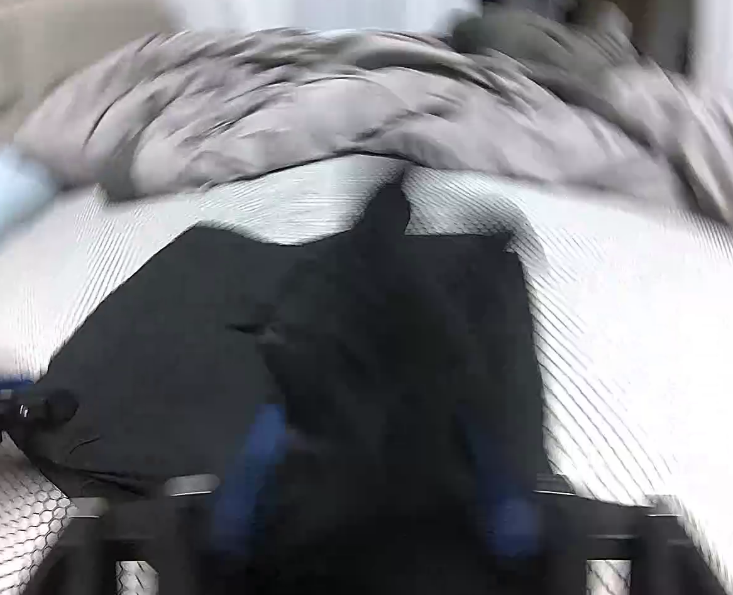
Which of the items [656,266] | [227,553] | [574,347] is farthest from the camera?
[656,266]

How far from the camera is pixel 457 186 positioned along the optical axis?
466 millimetres

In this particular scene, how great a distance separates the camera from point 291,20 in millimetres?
1420

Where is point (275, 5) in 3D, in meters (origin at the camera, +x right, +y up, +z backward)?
(-0.418, 1.358, -1.374)

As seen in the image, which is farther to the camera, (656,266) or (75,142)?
(75,142)

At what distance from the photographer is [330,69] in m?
0.619

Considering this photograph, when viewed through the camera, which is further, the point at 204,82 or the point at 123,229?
the point at 204,82

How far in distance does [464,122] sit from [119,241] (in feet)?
1.651

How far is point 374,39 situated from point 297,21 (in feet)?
3.944

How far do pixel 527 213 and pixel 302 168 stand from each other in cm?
32.3

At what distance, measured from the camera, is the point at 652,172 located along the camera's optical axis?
423 millimetres

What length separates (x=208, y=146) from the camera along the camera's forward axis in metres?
0.556

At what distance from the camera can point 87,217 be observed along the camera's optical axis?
486 mm

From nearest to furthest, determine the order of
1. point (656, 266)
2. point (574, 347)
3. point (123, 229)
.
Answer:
point (574, 347) < point (656, 266) < point (123, 229)

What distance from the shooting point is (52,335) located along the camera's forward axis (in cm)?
26.2

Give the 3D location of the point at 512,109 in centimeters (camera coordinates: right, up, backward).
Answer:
(22.0, 28.6, -50.4)

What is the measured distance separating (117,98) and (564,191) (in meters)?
0.871

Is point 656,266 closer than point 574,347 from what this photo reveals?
No

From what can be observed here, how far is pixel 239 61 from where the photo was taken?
68.1 cm

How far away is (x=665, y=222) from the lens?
1.269 ft

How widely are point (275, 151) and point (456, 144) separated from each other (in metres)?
0.278

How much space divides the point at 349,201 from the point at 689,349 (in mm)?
376

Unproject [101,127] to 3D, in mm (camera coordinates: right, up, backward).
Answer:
(-537, 351, -592)
